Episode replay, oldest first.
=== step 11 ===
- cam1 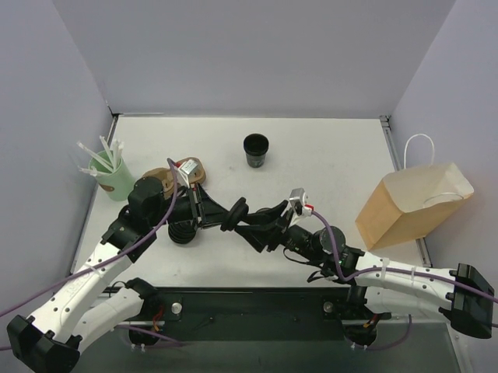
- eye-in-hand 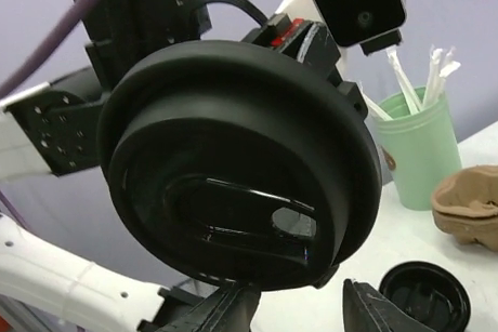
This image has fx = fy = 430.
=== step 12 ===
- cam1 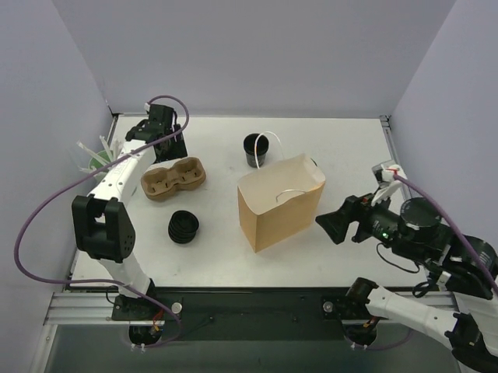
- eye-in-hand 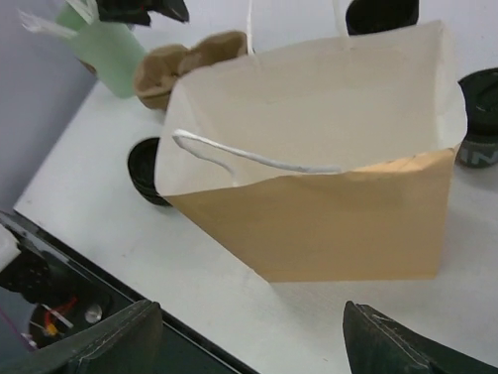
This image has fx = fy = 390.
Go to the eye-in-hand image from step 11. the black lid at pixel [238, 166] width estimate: 8.2cm
